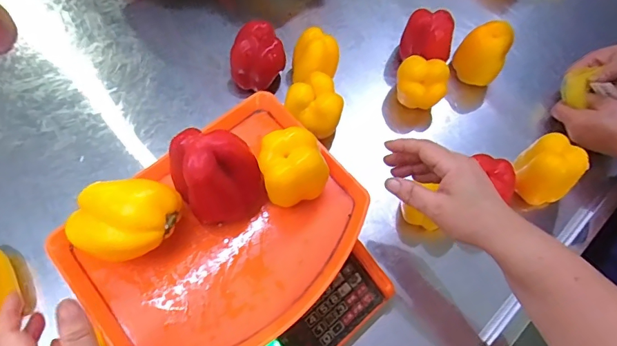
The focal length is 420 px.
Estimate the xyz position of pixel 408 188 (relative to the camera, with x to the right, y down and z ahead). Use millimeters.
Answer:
(96, 15, 401)

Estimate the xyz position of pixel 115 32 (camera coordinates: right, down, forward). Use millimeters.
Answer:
(-324, -237, 704)

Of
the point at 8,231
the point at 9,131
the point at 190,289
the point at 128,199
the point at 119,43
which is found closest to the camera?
the point at 128,199

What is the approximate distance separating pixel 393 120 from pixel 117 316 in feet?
1.555

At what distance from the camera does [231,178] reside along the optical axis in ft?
1.288

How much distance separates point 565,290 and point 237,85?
49.9 centimetres

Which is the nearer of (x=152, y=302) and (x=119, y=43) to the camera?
(x=152, y=302)

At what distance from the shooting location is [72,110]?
2.066 ft

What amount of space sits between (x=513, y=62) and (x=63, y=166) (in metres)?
0.730

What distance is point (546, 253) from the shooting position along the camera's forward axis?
361mm

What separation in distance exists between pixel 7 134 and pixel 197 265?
404 millimetres

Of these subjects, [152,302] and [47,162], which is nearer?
[152,302]

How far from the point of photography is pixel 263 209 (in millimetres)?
452

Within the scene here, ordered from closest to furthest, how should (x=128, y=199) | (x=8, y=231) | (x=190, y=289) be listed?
(x=128, y=199) → (x=190, y=289) → (x=8, y=231)

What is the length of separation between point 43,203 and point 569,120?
0.771 meters

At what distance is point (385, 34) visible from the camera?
71.6 centimetres

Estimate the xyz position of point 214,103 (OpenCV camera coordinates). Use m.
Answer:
(-0.140, -0.104, 0.629)

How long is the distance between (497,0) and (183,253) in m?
0.754

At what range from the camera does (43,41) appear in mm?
677

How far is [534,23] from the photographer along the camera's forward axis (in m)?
0.786

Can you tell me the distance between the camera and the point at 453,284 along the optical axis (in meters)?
0.687

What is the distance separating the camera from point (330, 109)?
0.569m

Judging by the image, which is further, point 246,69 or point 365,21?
point 365,21
